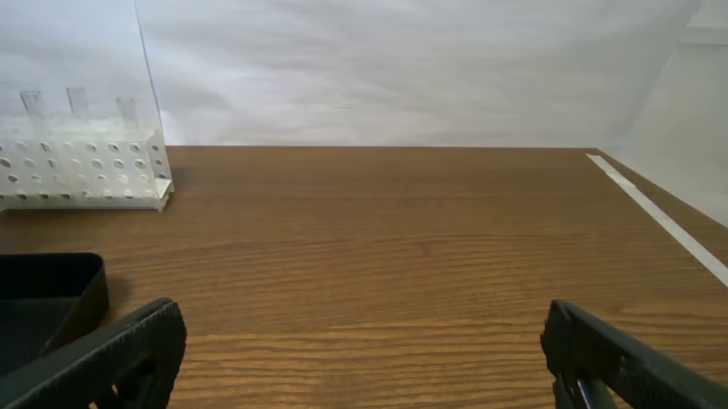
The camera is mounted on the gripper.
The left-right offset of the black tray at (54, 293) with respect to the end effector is 27.0 centimeters to the left.
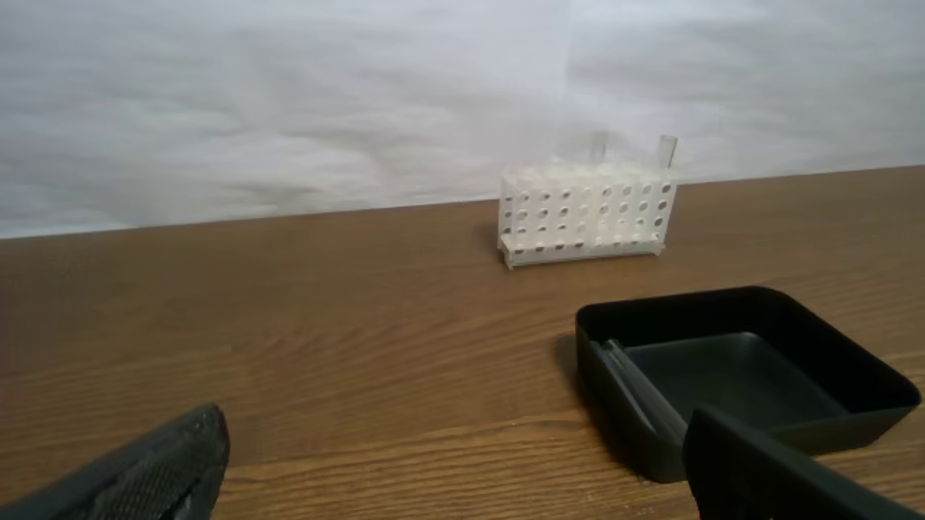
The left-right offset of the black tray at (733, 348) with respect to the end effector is 22.2 centimeters to the right.
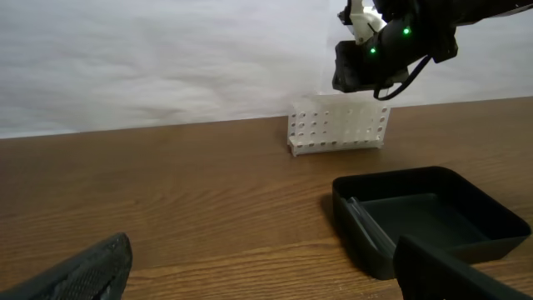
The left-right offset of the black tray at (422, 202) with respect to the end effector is 22.1 centimeters to the right.
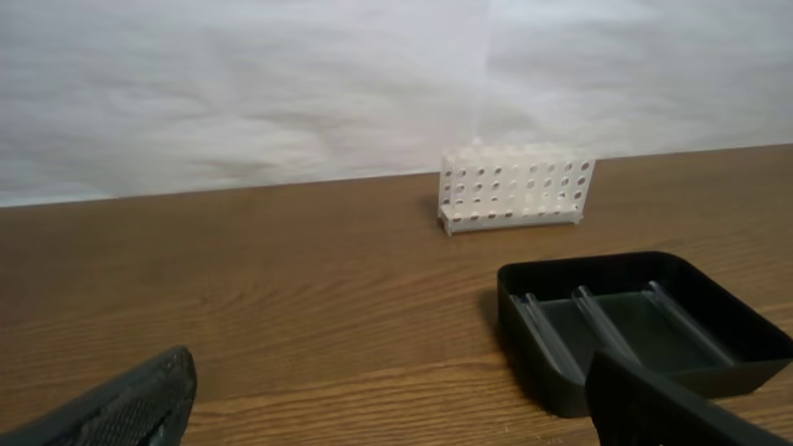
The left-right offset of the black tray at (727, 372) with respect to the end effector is 22.7 centimeters to the right.
